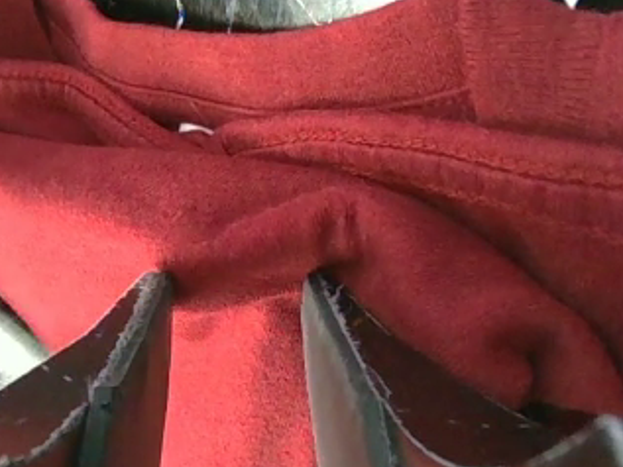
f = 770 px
> From where this photo was taken, how far away is the spot at pixel x=445, y=110? (Unit: inches)
5.0 in
> Tell which is farther away: the spot at pixel x=181, y=377 or the spot at pixel x=500, y=267.
the spot at pixel x=181, y=377
> Estimate depth: the spot at pixel x=113, y=254. (Unit: inches)
6.2 in
> Is the spot at pixel x=226, y=101 less than 10 in from the camera? Reply YES or NO.
YES
> Straight-line distance, the spot at pixel x=120, y=142 to the spot at pixel x=500, y=267? (Unit: inches)
4.0 in
> How far is the spot at pixel x=248, y=334 from me, looking through this camera? (Unit: inches)
6.3 in
> What's the distance to the spot at pixel x=120, y=142 from the camera position? (Unit: inches)
7.2 in
